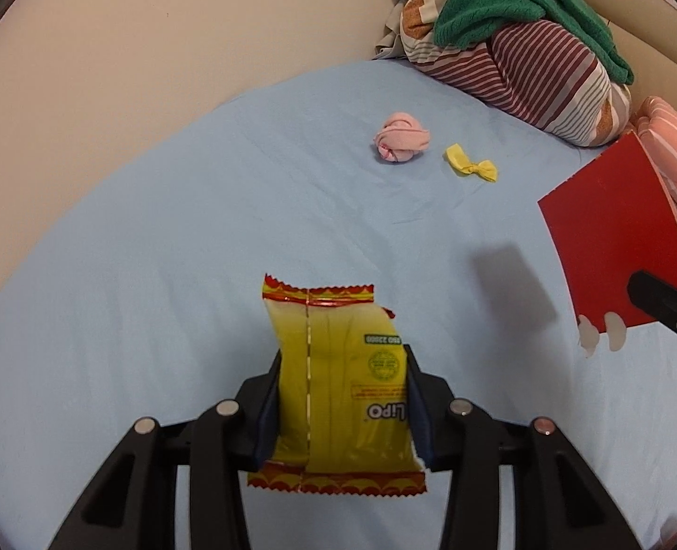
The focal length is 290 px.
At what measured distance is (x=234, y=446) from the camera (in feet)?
0.206

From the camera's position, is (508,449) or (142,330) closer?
(508,449)

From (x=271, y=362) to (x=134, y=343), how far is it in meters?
0.139

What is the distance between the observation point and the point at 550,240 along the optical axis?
0.844 feet

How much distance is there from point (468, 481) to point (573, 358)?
0.236 meters

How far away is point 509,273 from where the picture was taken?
0.779 feet

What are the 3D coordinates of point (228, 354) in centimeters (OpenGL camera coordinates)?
(-8.6, -6.2, -20.8)

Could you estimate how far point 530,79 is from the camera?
335mm

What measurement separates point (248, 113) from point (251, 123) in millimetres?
43

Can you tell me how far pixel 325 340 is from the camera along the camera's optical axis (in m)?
0.100

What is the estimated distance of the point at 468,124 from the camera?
0.380m

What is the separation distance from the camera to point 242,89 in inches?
17.84

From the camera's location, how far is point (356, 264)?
0.248 m

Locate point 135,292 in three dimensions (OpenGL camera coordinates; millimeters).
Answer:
(-206, -17, -241)

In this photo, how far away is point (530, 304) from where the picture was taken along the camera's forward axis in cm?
22.0

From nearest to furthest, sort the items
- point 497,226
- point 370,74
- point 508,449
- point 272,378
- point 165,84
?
point 508,449, point 272,378, point 497,226, point 165,84, point 370,74

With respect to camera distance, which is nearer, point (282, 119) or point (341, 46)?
point (282, 119)

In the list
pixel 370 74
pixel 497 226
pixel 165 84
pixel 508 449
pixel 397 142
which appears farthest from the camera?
pixel 370 74

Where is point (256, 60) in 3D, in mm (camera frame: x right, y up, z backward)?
(-160, 412, -424)

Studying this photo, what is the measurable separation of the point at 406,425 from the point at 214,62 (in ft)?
1.886

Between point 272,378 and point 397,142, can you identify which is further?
point 397,142

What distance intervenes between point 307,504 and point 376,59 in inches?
31.63

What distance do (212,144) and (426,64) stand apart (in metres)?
0.468
